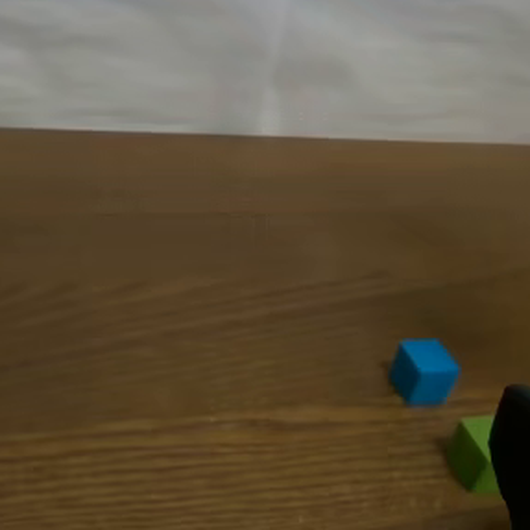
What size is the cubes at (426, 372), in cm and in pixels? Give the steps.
Physical span ≈ 3.9 cm
Endpoints: (390, 372), (458, 372)
Span in pixels = 458 - 390 = 68 px
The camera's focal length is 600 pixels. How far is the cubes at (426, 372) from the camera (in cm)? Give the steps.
Distance = focal length * physical span / span in pixels = 600 * 3.9 / 68 = 34.4 cm
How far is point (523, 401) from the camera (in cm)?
8.9
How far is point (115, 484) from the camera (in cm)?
28.4
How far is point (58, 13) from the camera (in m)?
0.573
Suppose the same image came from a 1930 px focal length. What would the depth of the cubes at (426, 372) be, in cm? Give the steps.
Distance = focal length * physical span / span in pixels = 1930 * 3.9 / 68 = 110.7 cm
